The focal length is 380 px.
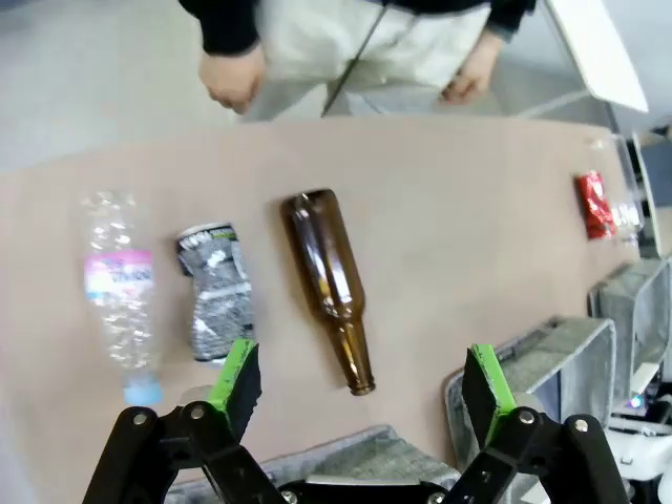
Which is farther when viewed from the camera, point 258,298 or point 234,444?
point 258,298

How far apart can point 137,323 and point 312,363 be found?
6.83 inches

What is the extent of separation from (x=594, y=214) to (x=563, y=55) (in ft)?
7.189

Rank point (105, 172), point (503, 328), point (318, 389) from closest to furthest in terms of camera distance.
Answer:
point (105, 172) → point (318, 389) → point (503, 328)

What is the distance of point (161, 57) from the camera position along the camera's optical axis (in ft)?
3.775

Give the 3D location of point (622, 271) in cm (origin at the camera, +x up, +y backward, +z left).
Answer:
(-3.0, -65.2, -61.0)

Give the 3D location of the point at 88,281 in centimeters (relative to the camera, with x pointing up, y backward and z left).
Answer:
(-1.9, -25.0, 19.0)

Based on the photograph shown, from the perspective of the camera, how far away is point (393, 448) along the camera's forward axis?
0.346m

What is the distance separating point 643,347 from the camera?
683 mm

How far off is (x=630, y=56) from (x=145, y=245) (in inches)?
134.93

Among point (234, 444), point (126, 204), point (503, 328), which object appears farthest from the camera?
point (503, 328)

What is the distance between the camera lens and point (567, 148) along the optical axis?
2.001ft

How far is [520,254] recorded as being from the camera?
0.512m

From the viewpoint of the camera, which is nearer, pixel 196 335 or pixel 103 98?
pixel 196 335

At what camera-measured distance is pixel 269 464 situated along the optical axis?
13.10 inches

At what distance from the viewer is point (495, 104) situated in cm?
182.9

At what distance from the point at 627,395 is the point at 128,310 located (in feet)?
2.540

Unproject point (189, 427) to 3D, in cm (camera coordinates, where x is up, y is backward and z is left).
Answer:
(-4.7, -9.3, 4.1)

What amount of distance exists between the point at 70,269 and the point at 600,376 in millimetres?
703

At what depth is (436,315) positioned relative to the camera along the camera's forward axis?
43.5cm

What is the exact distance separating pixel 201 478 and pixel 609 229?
734 millimetres

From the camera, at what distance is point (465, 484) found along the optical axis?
7.3 cm

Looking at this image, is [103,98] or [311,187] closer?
[311,187]
